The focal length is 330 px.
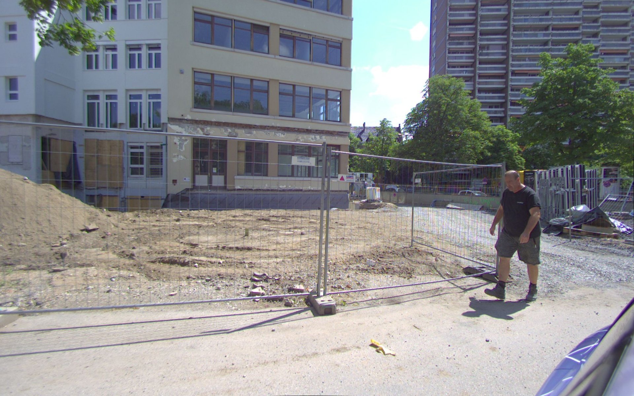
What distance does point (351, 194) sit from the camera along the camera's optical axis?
29.1 m

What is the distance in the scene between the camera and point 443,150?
32033mm

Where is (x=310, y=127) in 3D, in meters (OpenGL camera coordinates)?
(-0.17, 4.85, -24.59)

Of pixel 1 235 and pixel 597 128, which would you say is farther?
pixel 597 128

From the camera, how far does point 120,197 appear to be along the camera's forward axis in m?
27.3

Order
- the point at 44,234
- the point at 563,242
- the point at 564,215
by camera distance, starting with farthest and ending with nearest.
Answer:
the point at 564,215 → the point at 563,242 → the point at 44,234

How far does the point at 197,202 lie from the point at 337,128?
11600mm

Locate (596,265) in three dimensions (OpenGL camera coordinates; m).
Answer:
(6.01, -1.46, -6.93)

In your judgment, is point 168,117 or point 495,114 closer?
point 168,117

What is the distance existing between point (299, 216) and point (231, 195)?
9.19m

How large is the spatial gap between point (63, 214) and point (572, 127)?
27.5 meters

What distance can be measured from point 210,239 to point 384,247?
447cm

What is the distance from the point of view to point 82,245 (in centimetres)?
783

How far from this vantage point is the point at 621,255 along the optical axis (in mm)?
8115

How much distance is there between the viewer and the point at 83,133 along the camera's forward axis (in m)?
27.5

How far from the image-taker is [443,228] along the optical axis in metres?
12.6

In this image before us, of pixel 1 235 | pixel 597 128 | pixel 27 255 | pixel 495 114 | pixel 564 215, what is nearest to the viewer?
pixel 27 255

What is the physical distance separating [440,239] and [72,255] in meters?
9.42

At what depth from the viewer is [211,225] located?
11100 mm

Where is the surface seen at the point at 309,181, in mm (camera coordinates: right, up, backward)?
(-220, 961, -24712)

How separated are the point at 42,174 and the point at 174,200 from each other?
12378 millimetres

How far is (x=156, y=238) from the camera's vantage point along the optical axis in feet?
30.2
